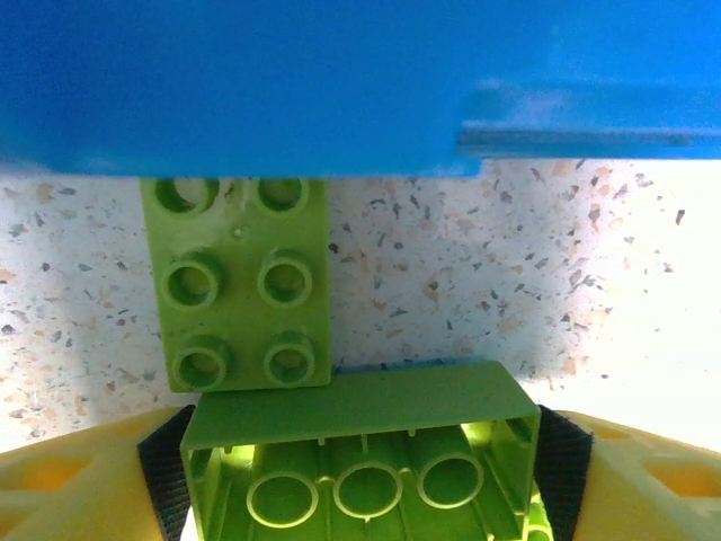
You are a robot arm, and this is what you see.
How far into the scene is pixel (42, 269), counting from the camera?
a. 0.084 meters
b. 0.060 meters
a
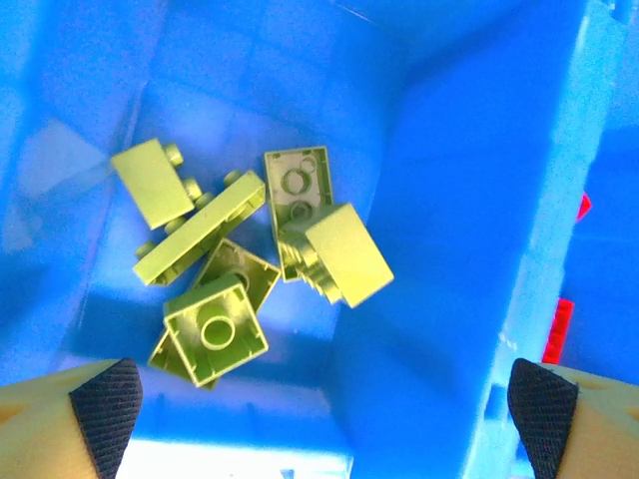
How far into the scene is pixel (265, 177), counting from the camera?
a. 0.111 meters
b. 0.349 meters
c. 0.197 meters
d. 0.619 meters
c
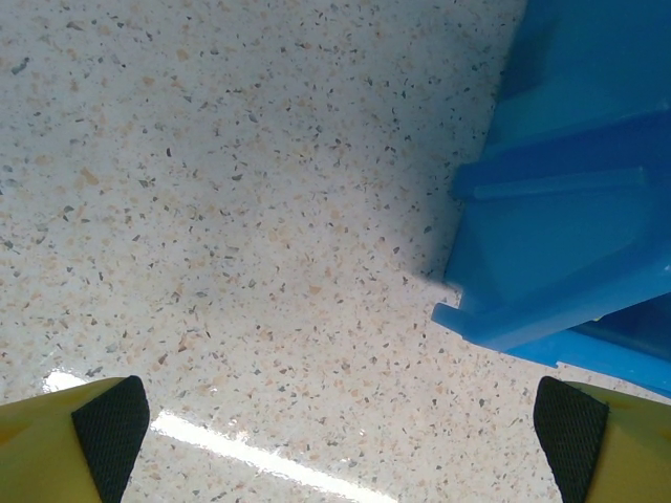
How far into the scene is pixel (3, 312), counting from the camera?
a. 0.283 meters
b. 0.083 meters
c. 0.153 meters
c
